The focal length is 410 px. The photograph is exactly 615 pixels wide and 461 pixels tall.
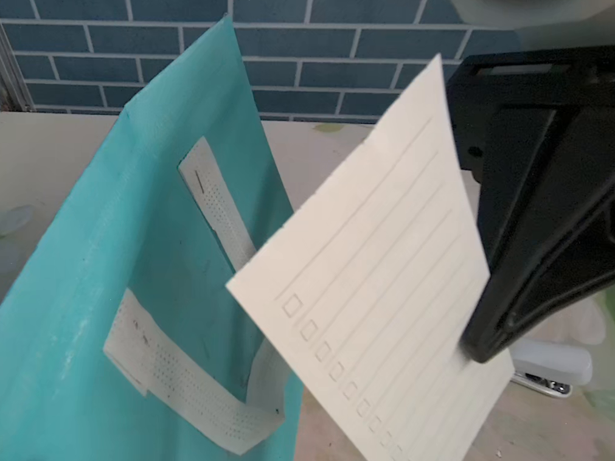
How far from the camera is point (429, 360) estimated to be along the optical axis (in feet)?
0.453

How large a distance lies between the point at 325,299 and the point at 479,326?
0.246ft

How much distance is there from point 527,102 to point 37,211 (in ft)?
1.418

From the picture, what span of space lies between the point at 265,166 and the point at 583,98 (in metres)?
0.125

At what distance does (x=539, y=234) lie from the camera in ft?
0.504

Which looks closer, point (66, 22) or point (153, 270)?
point (153, 270)

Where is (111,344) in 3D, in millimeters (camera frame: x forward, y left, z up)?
(101, 53, -29)

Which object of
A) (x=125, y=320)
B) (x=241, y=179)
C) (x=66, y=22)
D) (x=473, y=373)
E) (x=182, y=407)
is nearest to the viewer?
(x=125, y=320)

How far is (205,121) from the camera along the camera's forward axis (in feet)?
0.525

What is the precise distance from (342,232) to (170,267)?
65 mm

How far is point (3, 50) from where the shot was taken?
1.520 feet

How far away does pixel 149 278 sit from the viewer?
121 millimetres

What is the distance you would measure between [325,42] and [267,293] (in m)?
0.509

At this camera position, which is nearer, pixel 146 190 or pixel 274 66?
pixel 146 190

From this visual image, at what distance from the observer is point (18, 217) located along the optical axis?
384mm

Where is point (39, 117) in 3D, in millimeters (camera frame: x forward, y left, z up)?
(480, 358, 144)

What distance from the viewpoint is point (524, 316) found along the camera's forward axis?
16.0 cm

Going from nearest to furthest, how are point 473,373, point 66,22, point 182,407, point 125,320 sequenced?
point 125,320
point 182,407
point 473,373
point 66,22

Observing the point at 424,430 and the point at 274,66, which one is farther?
the point at 274,66

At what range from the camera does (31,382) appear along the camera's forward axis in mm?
73

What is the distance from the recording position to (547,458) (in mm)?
350

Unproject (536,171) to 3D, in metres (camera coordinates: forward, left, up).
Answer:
(0.161, -0.072, 0.018)

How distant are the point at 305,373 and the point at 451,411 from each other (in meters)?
0.077
